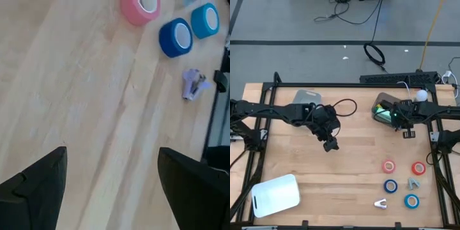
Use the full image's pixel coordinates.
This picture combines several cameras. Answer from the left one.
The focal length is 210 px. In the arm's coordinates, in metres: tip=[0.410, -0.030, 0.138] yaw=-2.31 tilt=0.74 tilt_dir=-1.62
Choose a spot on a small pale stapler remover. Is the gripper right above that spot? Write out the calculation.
Small pale stapler remover: at (194, 84)
Spot straight below the gripper: (27, 145)
Offset right in the picture ≈ 0.297 m
Offset up in the picture ≈ 0.107 m
Picture right, in the arm's axes = (cos(yaw), sin(yaw)) = (cos(-2.31), sin(-2.31)) = (-0.674, -0.739)
Picture up, in the arm's axes = (-sin(yaw), cos(yaw)) = (0.739, -0.674)
Move = offset right × picture right + offset up × picture up = 0.297 × (-0.674, -0.739) + 0.107 × (0.739, -0.674) = (-0.121, -0.292) m
Goal = tip + move = (0.410, -0.030) + (-0.121, -0.292) = (0.289, -0.322) m
Length of the move = √((-0.121)² + (-0.292)²) = 0.316 m
Lined up (within 0.02 m)? 0.316 ≥ 0.02, so no
